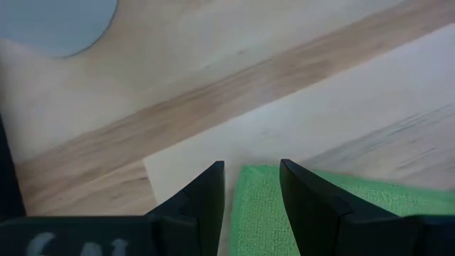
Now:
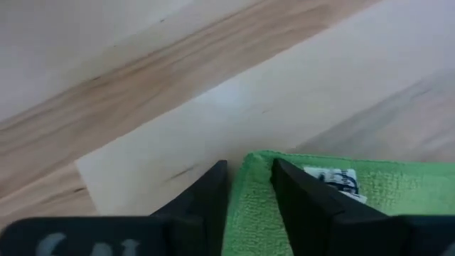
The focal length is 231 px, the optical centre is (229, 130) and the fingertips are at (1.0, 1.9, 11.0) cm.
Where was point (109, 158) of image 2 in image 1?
[165, 160]
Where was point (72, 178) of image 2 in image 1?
[141, 170]
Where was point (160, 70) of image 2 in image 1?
[205, 102]
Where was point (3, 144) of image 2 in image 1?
[97, 144]
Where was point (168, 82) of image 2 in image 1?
[209, 110]
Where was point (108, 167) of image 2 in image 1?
[164, 166]
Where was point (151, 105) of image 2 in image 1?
[196, 125]
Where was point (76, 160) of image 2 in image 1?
[144, 159]
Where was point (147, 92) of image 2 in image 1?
[195, 116]
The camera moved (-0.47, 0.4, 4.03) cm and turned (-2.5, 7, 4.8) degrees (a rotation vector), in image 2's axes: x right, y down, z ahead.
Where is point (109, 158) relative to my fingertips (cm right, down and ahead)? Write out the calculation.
In image 1: (165, 160)
Lens distortion: small
Corrected for the turn = (165, 160) rotated by (2.5, -7, -4.8) degrees = (136, 157)
Parallax in x = 136 − 109 = 27 px
Pixels from centre = 136 − 229 = -93 px
Depth = (focal length × move right − pixels from centre × move ahead) / parallax = (231 × (-0.47) − (-93) × 4.03) / 27 = (-108.57 − (-374.79)) / 27 = 266.22 / 27 = 9.9 cm
Right of the camera = (x − centre x) × depth / focal length = (109 − 229) × 9.9 / 231 = -5.1 cm
Down from the camera = (y − centre y) × depth / focal length = (158 − 130) × 9.9 / 231 = 1.2 cm
From the fingertips = (right, down, depth) − fingertips = (-5.1, 1.2, 9.9) − (1.0, 1.9, 11.0) = (-6.1, -0.7, -1.1) cm
Would closing now pinch that exact spot? no
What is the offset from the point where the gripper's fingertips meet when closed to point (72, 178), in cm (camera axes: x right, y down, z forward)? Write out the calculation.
In image 1: (141, 170)
Lens distortion: small
Corrected for the turn = (141, 170) rotated by (2.5, -7, -4.8) degrees = (111, 170)
Parallax in x = 111 − 72 = 39 px
Pixels from centre = 111 − 229 = -118 px
Depth = (focal length × move right − pixels from centre × move ahead) / parallax = (231 × (-0.47) − (-118) × 4.03) / 39 = (-108.57 − (-475.54)) / 39 = 366.97 / 39 = 9.4 cm
Right of the camera = (x − centre x) × depth / focal length = (72 − 229) × 9.4 / 231 = -6.4 cm
Down from the camera = (y − centre y) × depth / focal length = (178 − 130) × 9.4 / 231 = 2.0 cm
From the fingertips = (right, down, depth) − fingertips = (-6.4, 2.0, 9.4) − (1.0, 1.9, 11.0) = (-7.4, 0.1, -1.6) cm
Would closing now pinch that exact spot? no
